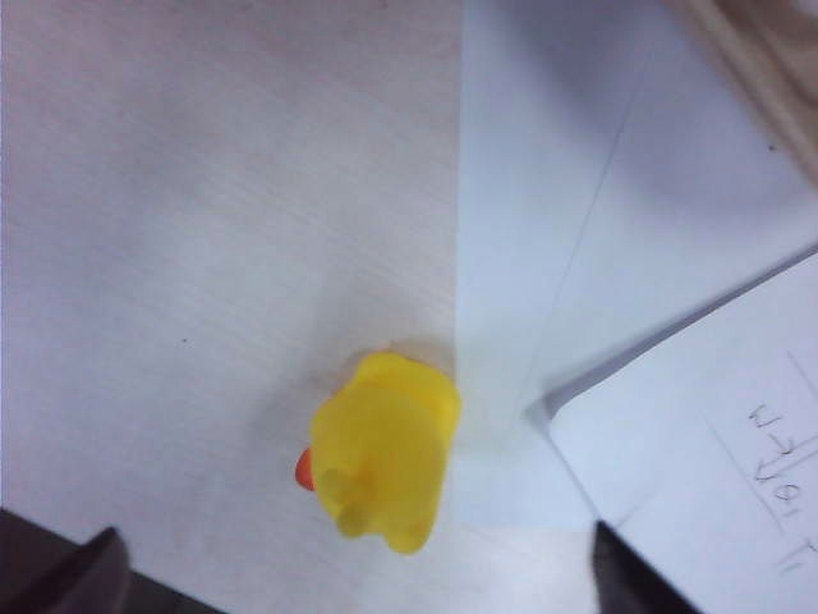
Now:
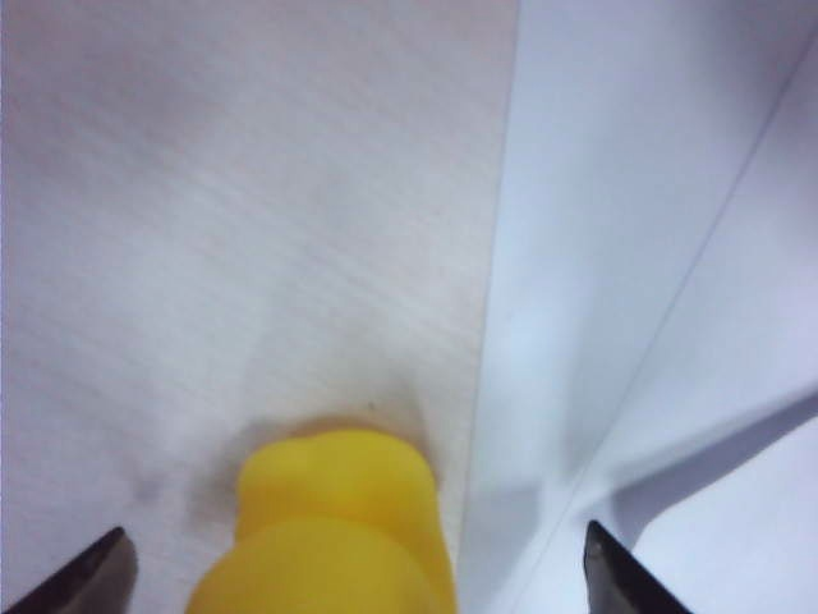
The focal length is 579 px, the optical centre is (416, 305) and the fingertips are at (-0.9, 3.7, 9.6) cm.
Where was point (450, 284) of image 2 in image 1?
[434, 267]
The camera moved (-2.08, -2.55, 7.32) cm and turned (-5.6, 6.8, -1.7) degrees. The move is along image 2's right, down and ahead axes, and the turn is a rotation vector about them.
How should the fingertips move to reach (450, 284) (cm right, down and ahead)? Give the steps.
Same point in image 1: (434, 267)
Lens distortion: small
Without the rotation = (434, 267) rotated by (5.6, -6.8, 1.7) degrees = (367, 209)
Parallax in x = 367 - 450 = -83 px
Pixels from centre = 367 - 416 = -49 px
Depth = (focal length * move right - pixels from centre * move ahead) / parallax = (579 * (-2.08) - (-49) * 7.32) / (-83) = (-1204.32 - (-358.68)) / (-83) = -845.64 / (-83) = 10.2 cm
Right of the camera = (x - centre x) * depth / focal length = (450 - 416) * 10.2 / 579 = 0.6 cm
Down from the camera = (y - centre y) * depth / focal length = (284 - 305) * 10.2 / 579 = -0.4 cm
From the fingertips = (right, down, depth) - fingertips = (0.6, -0.4, 10.2) - (-0.9, 3.7, 9.6) = (1.5, -4.1, 0.6) cm
Would closing now pinch that exact spot? no
